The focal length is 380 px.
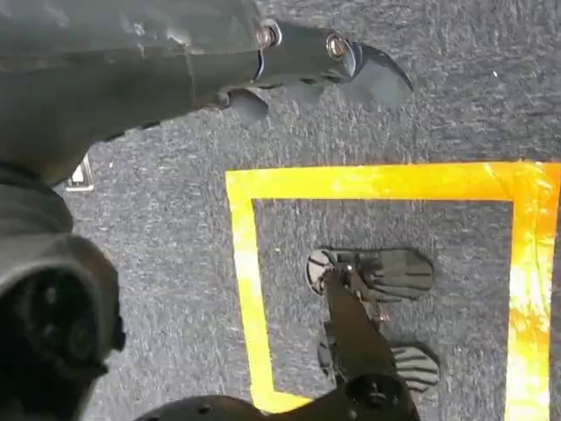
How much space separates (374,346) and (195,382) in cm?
72.8

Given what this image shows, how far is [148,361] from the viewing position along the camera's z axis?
103.7cm

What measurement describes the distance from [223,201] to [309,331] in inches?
12.48

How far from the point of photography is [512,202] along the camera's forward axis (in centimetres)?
51.5

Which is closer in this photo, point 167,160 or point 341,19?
point 341,19

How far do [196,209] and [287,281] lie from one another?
254mm

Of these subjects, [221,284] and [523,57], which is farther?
[221,284]

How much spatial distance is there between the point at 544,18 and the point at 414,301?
45.5 cm

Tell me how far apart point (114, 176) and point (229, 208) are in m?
0.334

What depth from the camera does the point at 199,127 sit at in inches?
30.52

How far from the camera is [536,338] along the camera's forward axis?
0.536 m

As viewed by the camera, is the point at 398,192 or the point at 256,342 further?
the point at 256,342

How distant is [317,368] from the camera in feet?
2.514

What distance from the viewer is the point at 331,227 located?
0.673 m

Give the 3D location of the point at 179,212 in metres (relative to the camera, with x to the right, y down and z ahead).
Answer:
(-0.221, 0.005, 0.858)

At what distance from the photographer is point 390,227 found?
2.022 feet

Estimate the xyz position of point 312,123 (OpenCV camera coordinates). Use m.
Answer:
(0.057, -0.151, 0.647)

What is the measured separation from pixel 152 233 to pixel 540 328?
80.3 cm

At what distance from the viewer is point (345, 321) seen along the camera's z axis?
0.449 metres

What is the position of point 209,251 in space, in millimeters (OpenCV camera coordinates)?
(-153, 89, 840)

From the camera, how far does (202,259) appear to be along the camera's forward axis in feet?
2.809
